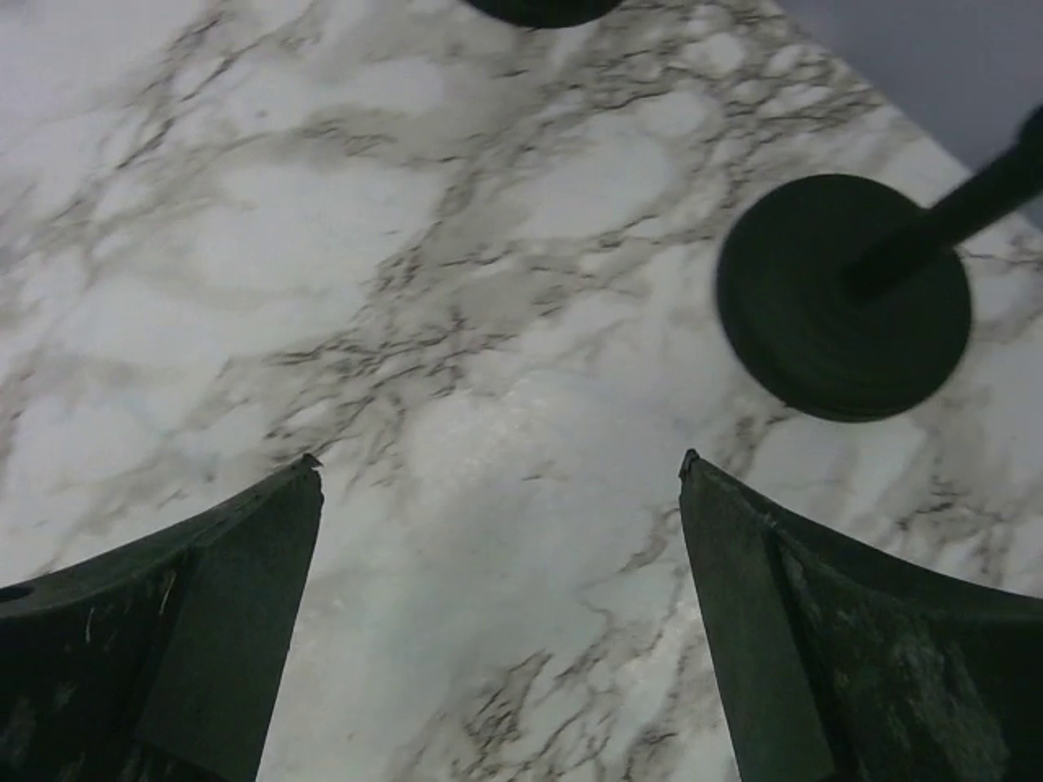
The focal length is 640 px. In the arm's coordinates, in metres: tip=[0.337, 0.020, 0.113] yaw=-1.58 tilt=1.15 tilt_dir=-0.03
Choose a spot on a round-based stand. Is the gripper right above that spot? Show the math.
Round-based stand: at (841, 359)
Spot straight below the gripper: (498, 518)
Error right in the image ≈ 0.138 m
Error up in the image ≈ 0.061 m
Image right, in the arm's axes = (cos(yaw), sin(yaw)) = (cos(-1.58), sin(-1.58)) = (-0.009, -1.000)
Image up, in the arm's axes = (-sin(yaw), cos(yaw)) = (1.000, -0.009)
Move = error right * image right + error up * image up = 0.138 * (-0.009, -1.000) + 0.061 * (1.000, -0.009) = (0.060, -0.139) m
New position = tip + move = (0.337, 0.020) + (0.060, -0.139) = (0.397, -0.119) m
Distance to move = sqrt(0.060^2 + (-0.139)^2) = 0.151 m
Lined up (within 0.02 m)? 0.151 >= 0.02, so no
